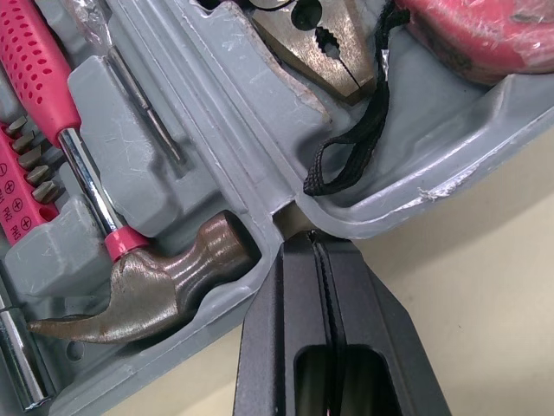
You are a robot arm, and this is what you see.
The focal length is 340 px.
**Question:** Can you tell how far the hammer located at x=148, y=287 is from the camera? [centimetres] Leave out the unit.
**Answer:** 10.3

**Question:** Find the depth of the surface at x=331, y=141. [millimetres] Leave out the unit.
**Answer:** 92

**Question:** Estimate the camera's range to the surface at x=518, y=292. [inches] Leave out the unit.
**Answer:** 3.6

